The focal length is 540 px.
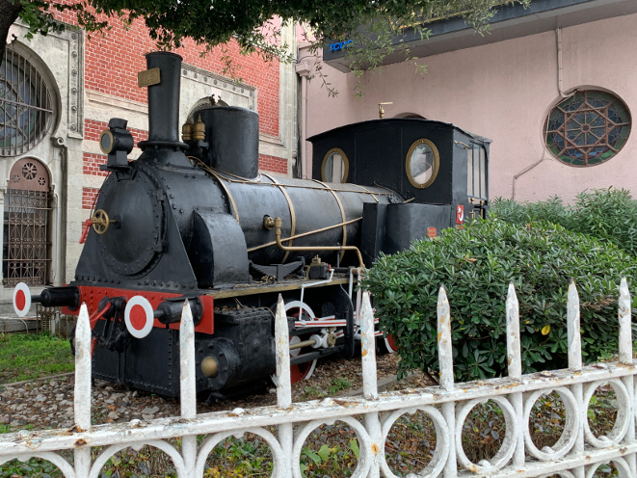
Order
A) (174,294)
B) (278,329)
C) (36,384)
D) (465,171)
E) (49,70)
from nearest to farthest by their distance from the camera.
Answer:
(278,329), (174,294), (36,384), (465,171), (49,70)

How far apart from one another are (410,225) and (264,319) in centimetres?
241

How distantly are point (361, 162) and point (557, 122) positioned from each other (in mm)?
5944

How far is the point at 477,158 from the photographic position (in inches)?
298

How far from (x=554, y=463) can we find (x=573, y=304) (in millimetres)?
731

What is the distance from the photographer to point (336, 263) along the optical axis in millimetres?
6286

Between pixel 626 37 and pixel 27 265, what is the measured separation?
1138 cm

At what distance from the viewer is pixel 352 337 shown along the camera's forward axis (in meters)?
5.52

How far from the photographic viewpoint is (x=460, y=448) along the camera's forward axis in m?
2.23

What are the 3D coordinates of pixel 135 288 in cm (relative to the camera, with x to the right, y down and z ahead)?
(-154, 42, 450)

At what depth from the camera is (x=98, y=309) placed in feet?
14.4

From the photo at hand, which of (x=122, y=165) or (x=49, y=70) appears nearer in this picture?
(x=122, y=165)

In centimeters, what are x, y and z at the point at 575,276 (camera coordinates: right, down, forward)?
(153, 22, 318)

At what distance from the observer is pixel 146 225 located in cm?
442

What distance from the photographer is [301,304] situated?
16.8ft

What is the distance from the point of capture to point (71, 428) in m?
1.79

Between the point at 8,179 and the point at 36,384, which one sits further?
the point at 8,179

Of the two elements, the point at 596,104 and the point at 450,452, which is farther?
the point at 596,104

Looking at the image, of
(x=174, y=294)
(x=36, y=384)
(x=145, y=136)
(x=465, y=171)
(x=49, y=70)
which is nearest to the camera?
(x=174, y=294)

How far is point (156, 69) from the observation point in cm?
464

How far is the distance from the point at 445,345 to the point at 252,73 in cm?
1099

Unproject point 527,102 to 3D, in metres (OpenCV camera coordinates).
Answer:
(4.44, -2.89, 11.39)

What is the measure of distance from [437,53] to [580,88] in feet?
10.6
